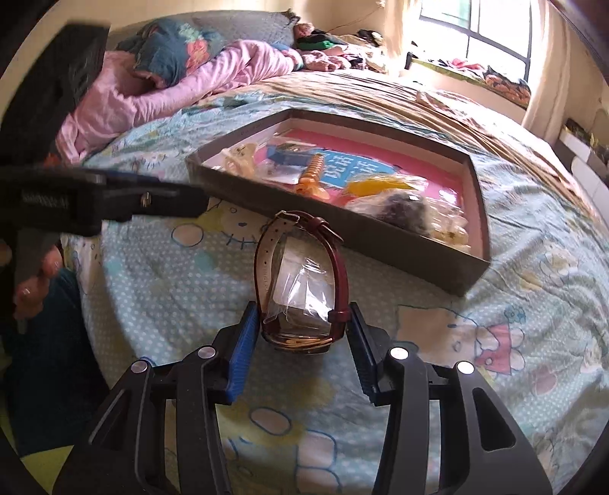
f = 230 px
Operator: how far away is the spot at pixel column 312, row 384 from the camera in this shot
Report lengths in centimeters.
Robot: 11.4cm.
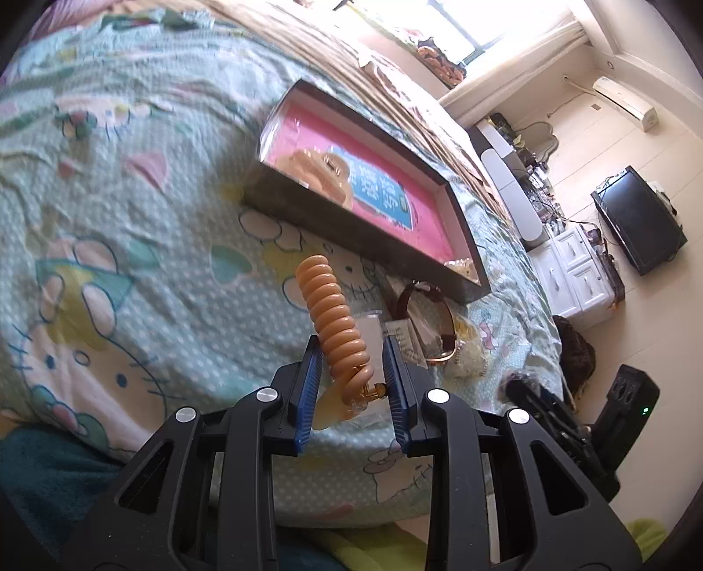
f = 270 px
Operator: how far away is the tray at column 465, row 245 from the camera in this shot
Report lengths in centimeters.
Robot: 36.9cm.
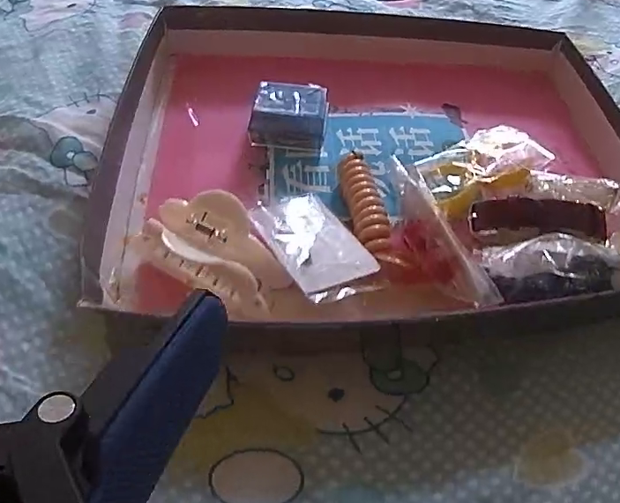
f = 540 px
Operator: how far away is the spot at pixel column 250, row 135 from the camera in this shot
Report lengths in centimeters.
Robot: 31.6cm.
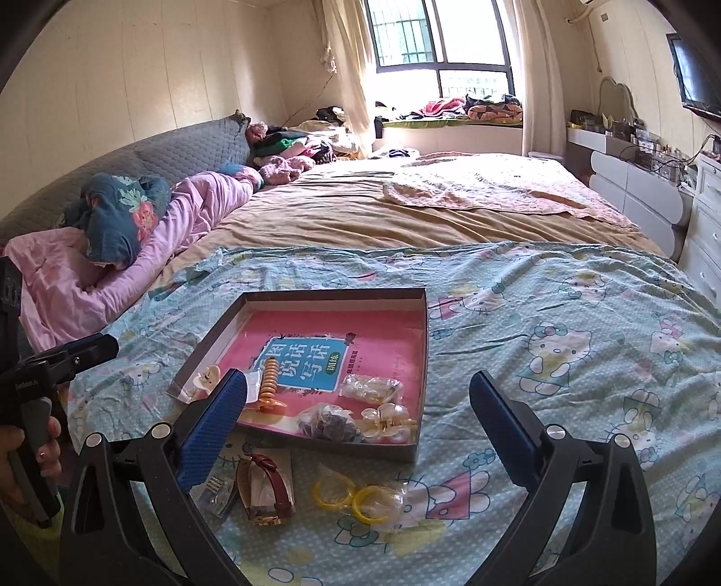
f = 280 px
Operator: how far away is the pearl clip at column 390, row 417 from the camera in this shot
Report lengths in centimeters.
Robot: 23.3cm.
